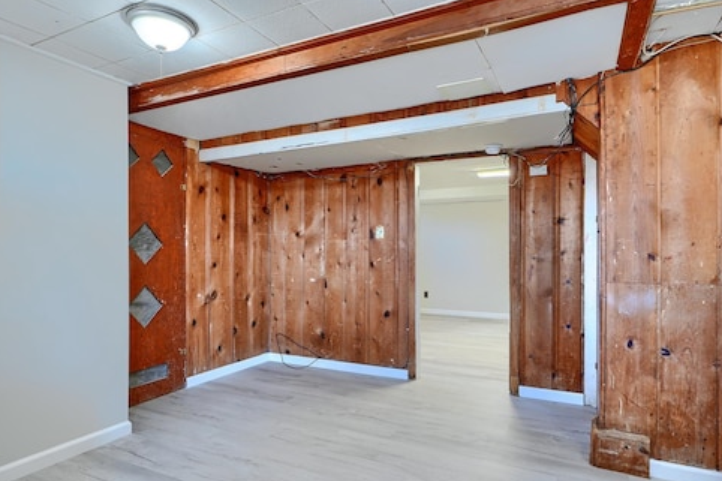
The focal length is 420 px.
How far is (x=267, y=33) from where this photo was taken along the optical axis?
215 centimetres

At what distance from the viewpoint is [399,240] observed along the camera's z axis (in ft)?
13.5

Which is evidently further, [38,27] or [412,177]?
[412,177]

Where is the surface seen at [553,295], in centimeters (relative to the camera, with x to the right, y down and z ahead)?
(158, 46, 349)

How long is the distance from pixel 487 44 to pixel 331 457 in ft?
7.58

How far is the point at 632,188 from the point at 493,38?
1075 millimetres

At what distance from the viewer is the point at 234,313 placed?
420cm

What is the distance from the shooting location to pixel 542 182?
141 inches

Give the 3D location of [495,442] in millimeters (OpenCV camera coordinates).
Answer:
(829, 1256, 2582)

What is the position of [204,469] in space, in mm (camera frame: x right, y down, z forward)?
(-841, 1234, 2211)

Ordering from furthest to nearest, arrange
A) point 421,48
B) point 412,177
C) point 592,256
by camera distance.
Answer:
point 412,177 > point 592,256 > point 421,48

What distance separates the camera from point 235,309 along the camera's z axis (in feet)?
13.9

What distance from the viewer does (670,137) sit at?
7.19ft

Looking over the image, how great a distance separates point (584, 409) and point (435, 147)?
234 cm

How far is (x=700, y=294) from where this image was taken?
2106 mm

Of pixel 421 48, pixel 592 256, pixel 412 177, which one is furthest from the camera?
pixel 412 177

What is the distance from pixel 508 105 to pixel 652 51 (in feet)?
2.37

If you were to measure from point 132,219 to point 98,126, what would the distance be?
32.5 inches

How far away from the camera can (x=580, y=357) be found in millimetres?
3353

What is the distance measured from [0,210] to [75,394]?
1.09m

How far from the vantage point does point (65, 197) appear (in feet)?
7.82

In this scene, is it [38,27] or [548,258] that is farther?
[548,258]

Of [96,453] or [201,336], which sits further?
[201,336]
